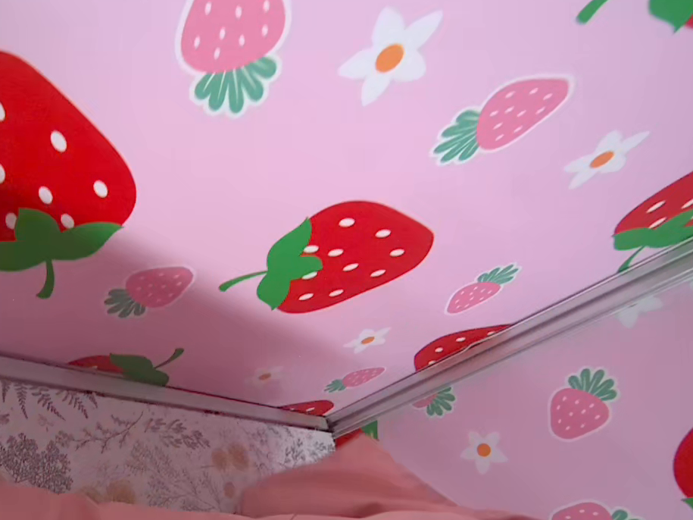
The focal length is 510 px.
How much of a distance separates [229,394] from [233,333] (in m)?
0.174

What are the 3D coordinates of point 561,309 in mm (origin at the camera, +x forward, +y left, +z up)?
(830, -276, -73)

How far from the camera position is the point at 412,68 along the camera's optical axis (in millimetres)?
409

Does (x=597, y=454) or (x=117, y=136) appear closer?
(x=117, y=136)

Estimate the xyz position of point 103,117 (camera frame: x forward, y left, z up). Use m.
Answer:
(0.326, 0.159, 0.091)

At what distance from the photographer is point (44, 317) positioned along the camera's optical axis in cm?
44.5

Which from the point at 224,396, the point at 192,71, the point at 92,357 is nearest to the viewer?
the point at 192,71

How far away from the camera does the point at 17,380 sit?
43.5 centimetres

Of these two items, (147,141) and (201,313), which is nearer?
(147,141)

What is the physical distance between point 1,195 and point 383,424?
2.454ft

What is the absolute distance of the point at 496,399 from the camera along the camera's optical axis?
854 millimetres

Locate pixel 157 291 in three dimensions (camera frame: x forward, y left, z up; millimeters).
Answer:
(486, 186, -26)

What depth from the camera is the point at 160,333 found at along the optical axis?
21.47 inches

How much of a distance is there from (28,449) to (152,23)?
363mm

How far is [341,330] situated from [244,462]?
0.212 metres

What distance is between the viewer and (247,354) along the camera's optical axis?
2.155 ft

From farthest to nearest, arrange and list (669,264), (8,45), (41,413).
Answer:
(669,264) → (41,413) → (8,45)

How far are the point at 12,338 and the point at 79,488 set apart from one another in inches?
6.40

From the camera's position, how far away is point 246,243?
483mm

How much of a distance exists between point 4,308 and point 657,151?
62.0 centimetres

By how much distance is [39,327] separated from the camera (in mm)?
452

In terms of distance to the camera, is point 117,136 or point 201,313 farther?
point 201,313

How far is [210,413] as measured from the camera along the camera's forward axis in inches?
25.91
